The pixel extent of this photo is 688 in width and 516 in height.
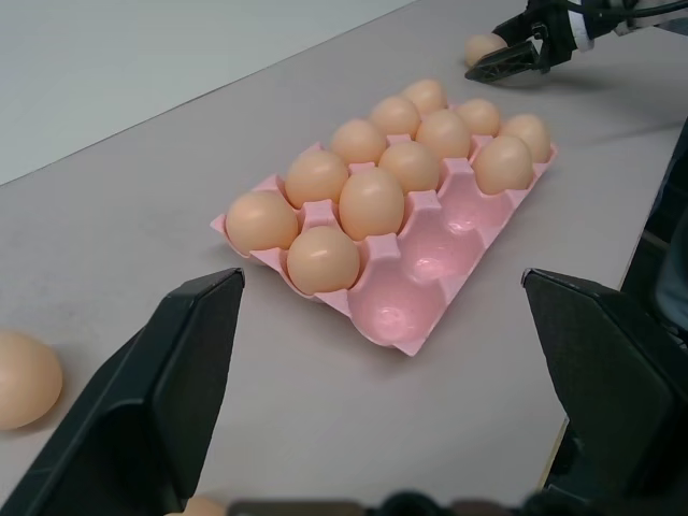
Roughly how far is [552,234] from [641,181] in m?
0.113

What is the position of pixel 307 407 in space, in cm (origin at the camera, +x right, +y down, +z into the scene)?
(-1.7, 7.0, 19.9)

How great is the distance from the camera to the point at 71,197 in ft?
0.934

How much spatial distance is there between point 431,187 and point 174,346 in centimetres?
21.8

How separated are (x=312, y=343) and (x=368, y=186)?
9.2cm

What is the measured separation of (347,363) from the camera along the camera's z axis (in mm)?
216

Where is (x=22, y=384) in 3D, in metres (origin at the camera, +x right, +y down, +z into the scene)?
(-0.133, 0.052, 0.173)

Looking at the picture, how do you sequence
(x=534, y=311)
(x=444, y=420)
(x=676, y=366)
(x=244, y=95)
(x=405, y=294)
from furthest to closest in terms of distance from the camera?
(x=244, y=95)
(x=405, y=294)
(x=444, y=420)
(x=534, y=311)
(x=676, y=366)

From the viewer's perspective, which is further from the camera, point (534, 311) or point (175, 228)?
point (175, 228)

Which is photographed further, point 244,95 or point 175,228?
point 244,95

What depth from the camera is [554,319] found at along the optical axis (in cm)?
9.1

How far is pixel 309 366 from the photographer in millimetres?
214

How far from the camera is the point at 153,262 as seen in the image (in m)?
0.252

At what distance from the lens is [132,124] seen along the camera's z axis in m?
0.346

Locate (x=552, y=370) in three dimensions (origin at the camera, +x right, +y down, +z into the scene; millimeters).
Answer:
(45, 24, 91)

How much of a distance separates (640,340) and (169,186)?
293 mm

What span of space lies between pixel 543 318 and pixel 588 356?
0.060 ft

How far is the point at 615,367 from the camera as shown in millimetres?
70

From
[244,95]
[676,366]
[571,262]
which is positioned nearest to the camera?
[676,366]

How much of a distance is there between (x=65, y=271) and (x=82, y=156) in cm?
11.5

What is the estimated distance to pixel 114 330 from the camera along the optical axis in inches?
8.68

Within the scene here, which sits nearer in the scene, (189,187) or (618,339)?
(618,339)

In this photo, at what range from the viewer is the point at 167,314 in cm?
7.2
